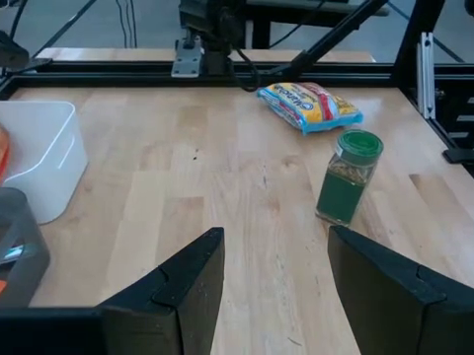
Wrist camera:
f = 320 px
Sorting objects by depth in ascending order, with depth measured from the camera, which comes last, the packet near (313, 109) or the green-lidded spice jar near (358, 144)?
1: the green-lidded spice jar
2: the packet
2: the packet
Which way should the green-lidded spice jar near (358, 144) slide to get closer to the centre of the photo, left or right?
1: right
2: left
2: left
